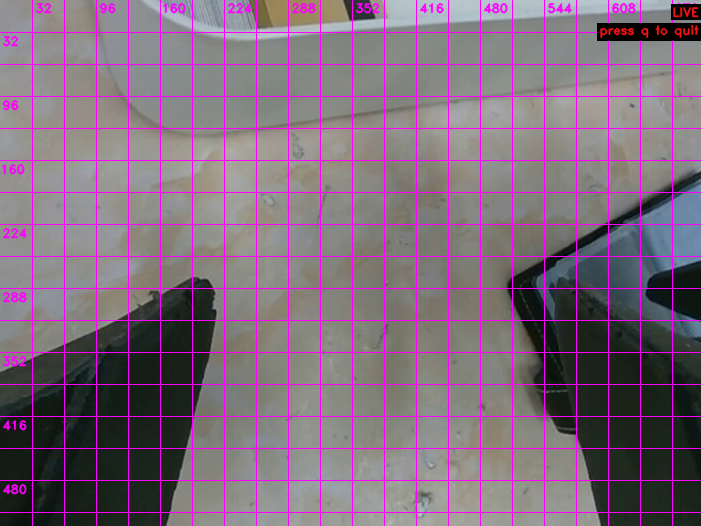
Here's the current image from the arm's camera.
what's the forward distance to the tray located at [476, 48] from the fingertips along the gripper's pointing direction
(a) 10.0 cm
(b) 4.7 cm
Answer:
a
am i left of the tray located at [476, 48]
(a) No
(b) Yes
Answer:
b
